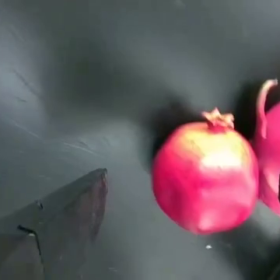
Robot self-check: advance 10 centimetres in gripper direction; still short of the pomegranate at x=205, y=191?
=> no
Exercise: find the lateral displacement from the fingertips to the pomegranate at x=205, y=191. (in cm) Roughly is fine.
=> 1 centimetre to the right, roughly.
